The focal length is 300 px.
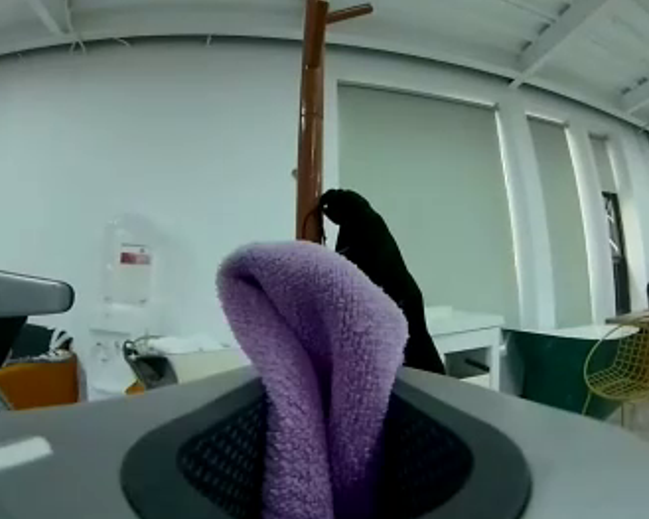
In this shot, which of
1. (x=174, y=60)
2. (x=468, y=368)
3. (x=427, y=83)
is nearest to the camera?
(x=468, y=368)

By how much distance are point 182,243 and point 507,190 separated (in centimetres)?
237.4

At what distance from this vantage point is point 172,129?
1.649 metres

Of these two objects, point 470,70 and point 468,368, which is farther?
point 470,70

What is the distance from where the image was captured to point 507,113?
2070 millimetres

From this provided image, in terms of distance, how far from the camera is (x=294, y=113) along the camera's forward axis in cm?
179.6

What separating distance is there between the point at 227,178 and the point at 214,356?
3.309 ft

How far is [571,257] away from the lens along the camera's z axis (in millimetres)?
2133

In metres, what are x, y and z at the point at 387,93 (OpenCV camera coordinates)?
(0.470, -1.227, 1.969)

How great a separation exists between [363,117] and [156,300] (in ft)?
5.741

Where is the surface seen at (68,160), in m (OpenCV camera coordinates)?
(-1.663, -0.579, 1.510)

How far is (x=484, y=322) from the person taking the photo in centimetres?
138.0

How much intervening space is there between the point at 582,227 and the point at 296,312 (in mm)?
3189

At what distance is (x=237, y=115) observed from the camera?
1730 mm

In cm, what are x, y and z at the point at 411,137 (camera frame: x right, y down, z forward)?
(62.6, -87.1, 196.3)

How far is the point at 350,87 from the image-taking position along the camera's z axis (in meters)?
1.917

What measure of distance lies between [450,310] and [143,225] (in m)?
1.886

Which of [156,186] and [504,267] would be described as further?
[504,267]

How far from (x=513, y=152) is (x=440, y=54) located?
0.996 m

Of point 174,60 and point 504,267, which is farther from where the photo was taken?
point 504,267

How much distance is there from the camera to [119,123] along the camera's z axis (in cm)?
158.6

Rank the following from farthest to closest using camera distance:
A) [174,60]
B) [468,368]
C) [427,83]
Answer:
[427,83] > [174,60] > [468,368]

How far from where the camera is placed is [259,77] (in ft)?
5.817
